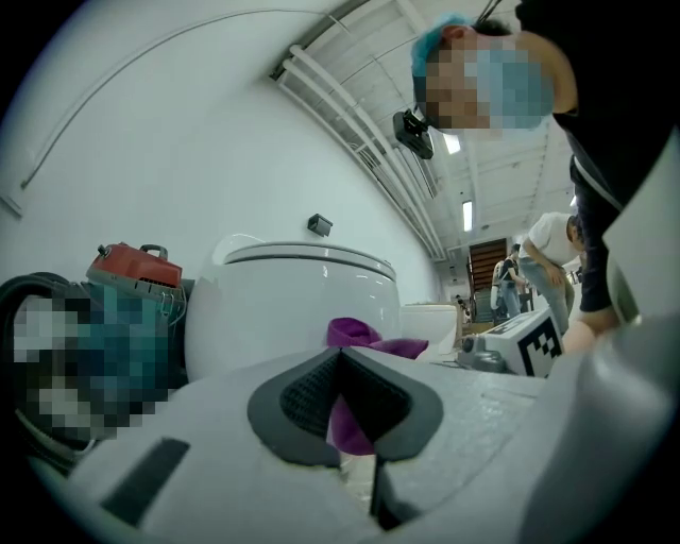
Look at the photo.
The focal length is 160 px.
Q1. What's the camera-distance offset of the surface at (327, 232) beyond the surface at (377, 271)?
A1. 3.3 feet

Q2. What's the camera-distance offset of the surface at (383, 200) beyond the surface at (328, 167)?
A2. 3.2 feet

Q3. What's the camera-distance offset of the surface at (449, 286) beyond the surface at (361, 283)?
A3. 15.1 feet

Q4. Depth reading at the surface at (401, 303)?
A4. 7.8 feet

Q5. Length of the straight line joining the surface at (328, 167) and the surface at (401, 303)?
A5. 6.9 feet

